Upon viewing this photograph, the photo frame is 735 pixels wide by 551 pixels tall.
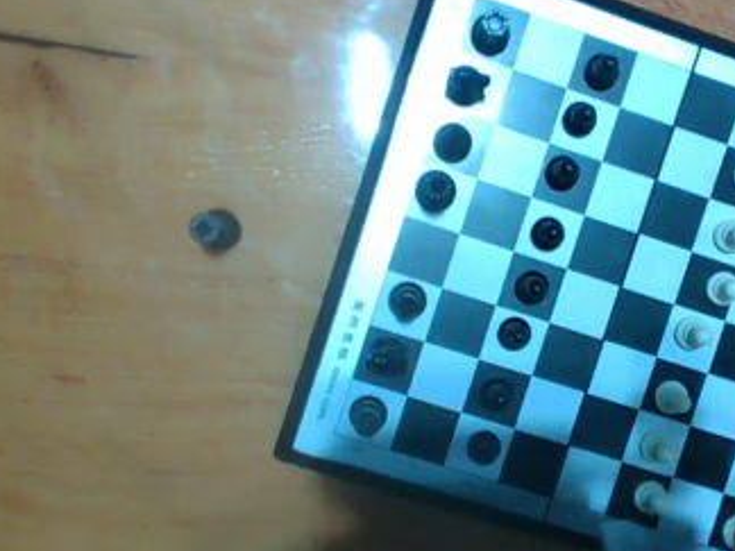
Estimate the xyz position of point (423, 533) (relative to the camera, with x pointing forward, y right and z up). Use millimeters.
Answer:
(420, 23, -106)

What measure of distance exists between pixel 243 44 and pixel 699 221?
19.3 cm

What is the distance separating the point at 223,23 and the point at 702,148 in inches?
7.66

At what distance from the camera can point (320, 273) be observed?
1.371 feet

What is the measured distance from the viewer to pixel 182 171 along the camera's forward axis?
1.372 ft

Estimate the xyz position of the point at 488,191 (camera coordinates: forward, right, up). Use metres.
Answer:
(0.401, 0.047, 0.033)

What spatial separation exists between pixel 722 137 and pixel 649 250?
5.4 cm

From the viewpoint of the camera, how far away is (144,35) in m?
0.417

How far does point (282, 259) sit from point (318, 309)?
0.98 inches

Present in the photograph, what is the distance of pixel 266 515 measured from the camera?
422 millimetres

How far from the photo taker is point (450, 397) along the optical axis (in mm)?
404

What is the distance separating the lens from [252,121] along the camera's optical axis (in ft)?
1.368

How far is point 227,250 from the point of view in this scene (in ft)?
1.374

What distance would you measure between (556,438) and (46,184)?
0.222 meters

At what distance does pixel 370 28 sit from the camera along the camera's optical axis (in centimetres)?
41.4

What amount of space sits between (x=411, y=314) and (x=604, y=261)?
0.079 meters

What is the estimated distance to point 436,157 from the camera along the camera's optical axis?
1.316 feet

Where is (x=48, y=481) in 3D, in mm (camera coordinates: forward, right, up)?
(424, -124, -81)
